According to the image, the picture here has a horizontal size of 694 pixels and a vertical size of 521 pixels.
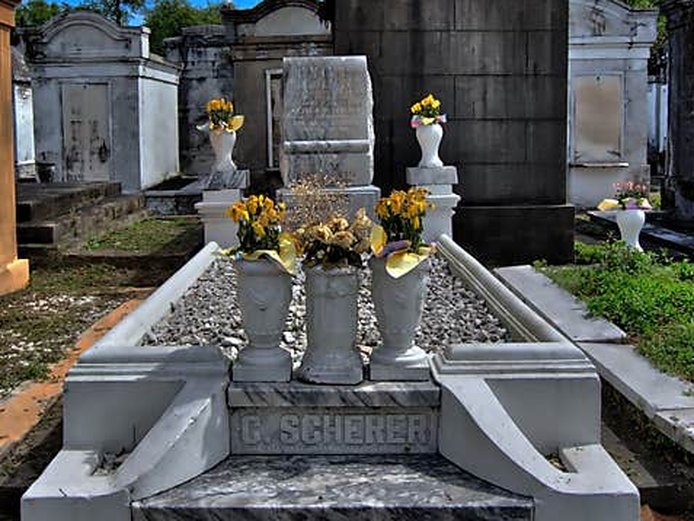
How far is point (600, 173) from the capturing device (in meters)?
15.0

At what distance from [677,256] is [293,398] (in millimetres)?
7339

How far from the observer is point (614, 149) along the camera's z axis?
49.1ft

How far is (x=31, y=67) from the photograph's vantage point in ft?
50.1

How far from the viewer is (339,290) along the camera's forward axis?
3.46 m

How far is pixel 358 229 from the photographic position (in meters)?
3.57

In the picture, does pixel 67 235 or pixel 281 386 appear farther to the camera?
pixel 67 235

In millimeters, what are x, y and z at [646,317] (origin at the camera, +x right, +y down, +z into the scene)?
(1698, 326, 5229)

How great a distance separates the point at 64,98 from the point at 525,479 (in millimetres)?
13585

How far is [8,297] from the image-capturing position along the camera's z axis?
695 centimetres

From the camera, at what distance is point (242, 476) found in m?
3.32

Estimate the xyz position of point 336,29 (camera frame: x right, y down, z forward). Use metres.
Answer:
(-0.10, -2.18, 8.72)

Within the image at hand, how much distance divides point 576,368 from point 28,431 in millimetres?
2297

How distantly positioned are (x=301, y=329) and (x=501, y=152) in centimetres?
452

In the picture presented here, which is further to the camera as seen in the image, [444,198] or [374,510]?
[444,198]

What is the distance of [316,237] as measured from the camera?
3426mm

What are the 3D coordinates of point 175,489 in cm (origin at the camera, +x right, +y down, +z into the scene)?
(-60, 80, 319)

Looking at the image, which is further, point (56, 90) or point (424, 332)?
point (56, 90)

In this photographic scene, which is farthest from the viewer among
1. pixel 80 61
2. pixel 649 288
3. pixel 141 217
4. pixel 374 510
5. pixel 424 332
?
pixel 80 61

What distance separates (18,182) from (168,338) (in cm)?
875

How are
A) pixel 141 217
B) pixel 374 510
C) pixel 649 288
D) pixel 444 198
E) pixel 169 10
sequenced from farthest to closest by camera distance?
pixel 169 10 → pixel 141 217 → pixel 444 198 → pixel 649 288 → pixel 374 510

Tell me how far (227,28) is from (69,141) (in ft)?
10.7

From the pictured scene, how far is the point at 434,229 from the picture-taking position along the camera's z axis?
26.7 ft
